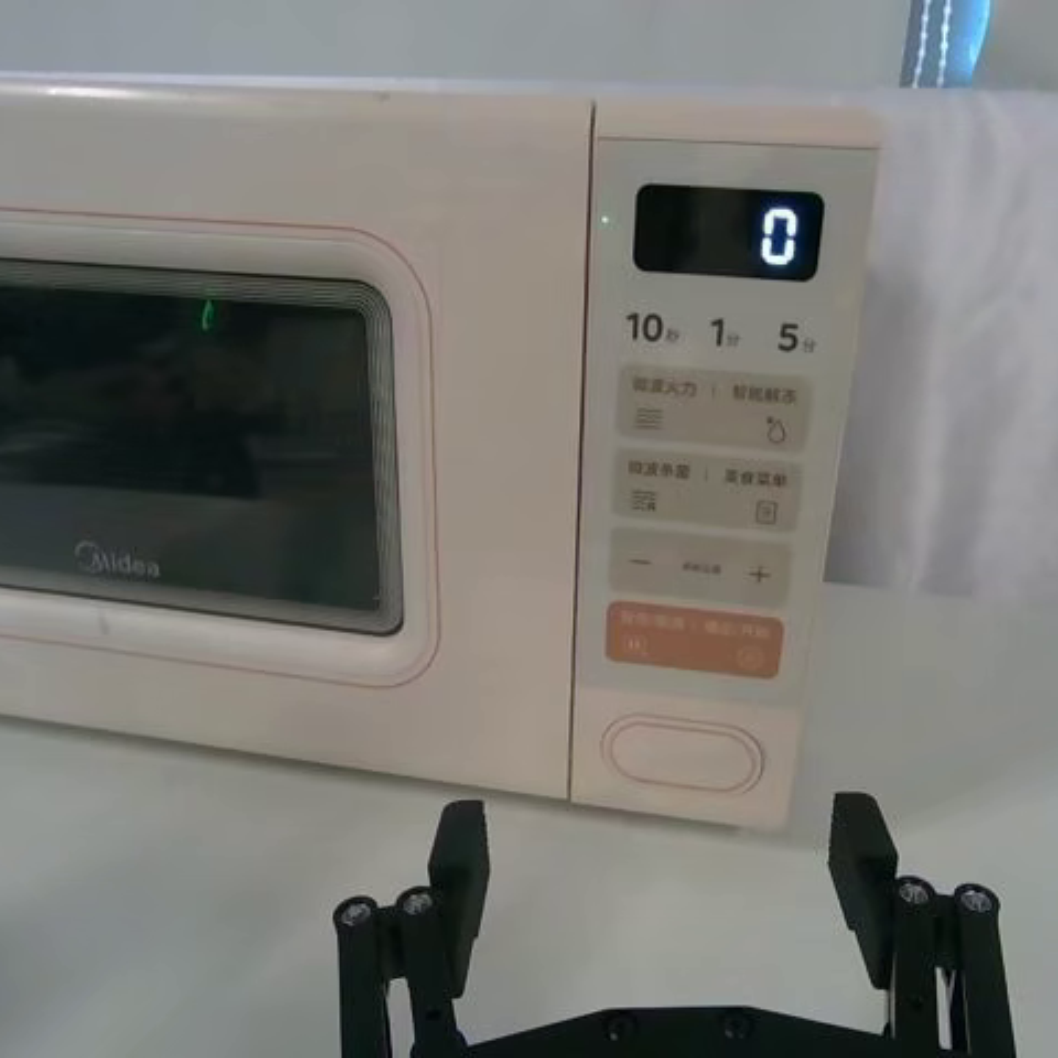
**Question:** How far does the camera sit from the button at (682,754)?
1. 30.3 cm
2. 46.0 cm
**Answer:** 1. 30.3 cm

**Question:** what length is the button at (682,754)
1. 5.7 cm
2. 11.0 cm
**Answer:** 1. 5.7 cm

